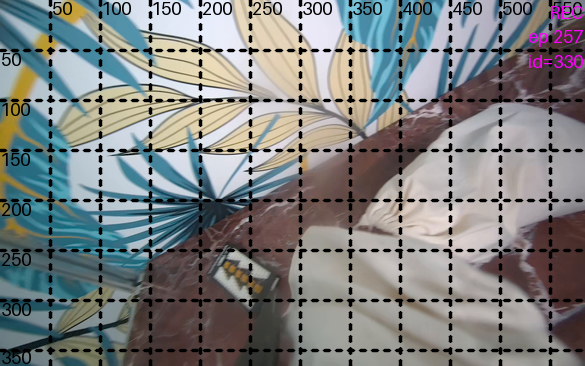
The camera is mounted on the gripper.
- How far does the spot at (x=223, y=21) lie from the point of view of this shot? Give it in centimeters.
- The spot at (x=223, y=21) has a depth from the camera of 27.5 centimeters.
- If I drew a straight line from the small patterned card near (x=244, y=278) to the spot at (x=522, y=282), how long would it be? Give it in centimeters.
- Straight-line distance, the small patterned card near (x=244, y=278) to the spot at (x=522, y=282): 37.3 centimeters.
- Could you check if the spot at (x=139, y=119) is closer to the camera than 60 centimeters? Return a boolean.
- true
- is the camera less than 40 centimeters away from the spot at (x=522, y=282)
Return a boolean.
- true
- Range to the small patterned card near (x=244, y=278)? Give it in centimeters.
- The small patterned card near (x=244, y=278) sits 36.1 centimeters from the camera.
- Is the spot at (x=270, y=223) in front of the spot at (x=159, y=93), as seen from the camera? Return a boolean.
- false
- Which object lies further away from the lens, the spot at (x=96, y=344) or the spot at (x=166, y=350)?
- Of the spot at (x=96, y=344) and the spot at (x=166, y=350), the one farther from the camera is the spot at (x=96, y=344).
